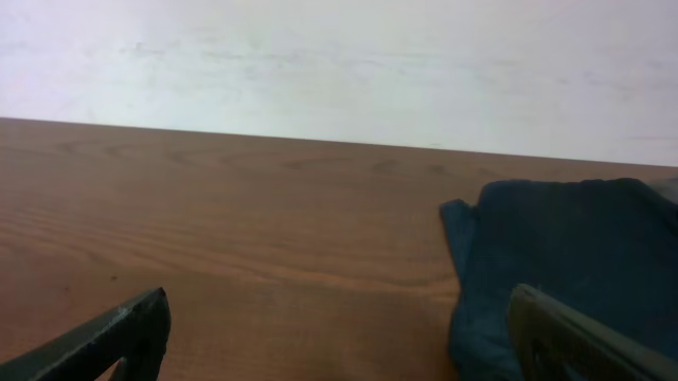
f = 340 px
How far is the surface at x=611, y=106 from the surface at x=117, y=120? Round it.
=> 86 cm
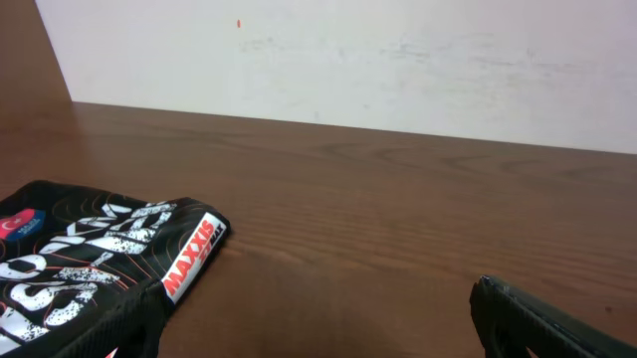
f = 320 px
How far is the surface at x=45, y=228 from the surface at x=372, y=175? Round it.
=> 39 cm
